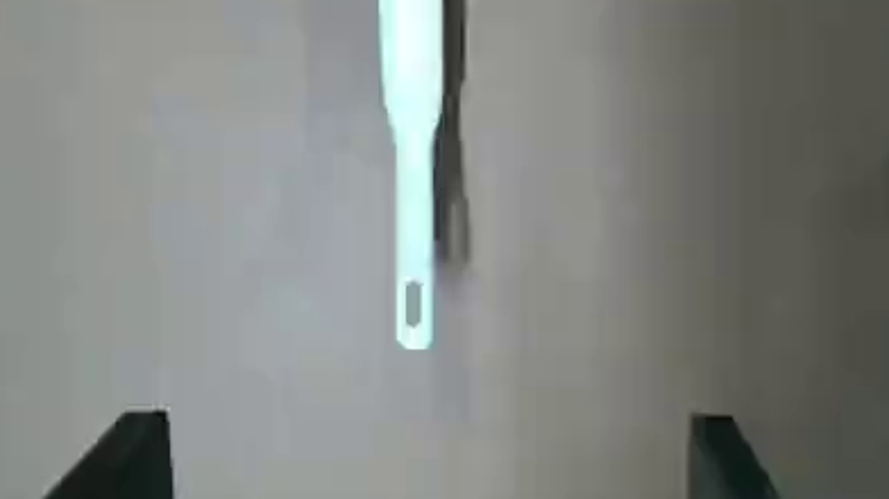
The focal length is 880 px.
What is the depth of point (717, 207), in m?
0.603
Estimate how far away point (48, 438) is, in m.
0.647
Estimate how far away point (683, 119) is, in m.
0.595
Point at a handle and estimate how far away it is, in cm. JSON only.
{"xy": [416, 159], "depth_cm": 58.3}
